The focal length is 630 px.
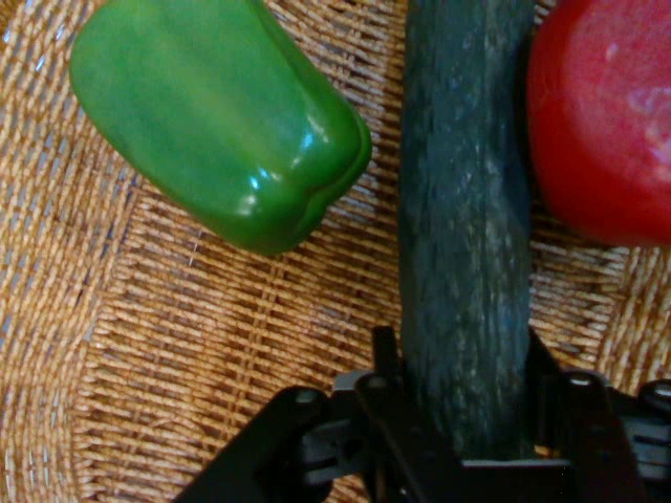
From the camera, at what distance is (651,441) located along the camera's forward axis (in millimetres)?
134

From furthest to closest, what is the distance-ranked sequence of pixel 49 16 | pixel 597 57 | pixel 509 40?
pixel 49 16 → pixel 509 40 → pixel 597 57

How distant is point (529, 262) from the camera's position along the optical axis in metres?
0.178

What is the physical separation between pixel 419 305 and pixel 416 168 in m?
0.040

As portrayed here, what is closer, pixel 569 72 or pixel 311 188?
pixel 569 72

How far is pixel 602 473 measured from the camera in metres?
0.102

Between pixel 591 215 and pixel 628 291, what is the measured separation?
5.3 cm

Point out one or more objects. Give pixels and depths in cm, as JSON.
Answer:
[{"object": "cucumber", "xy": [461, 210], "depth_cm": 17.5}]

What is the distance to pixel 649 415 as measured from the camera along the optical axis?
0.137 m

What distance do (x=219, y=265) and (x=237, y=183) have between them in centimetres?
6.3

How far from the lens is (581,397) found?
0.422 feet

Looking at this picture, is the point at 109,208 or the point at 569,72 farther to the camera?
the point at 109,208

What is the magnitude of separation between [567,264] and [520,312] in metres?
0.052

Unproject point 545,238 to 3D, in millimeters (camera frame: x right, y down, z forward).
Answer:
(71, -4, 216)

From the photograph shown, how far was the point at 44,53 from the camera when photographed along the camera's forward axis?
0.699 ft

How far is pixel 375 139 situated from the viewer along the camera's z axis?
0.754 ft

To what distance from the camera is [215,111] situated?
174 mm

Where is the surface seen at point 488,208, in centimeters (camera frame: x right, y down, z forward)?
(4.2, -1.2, 17.5)
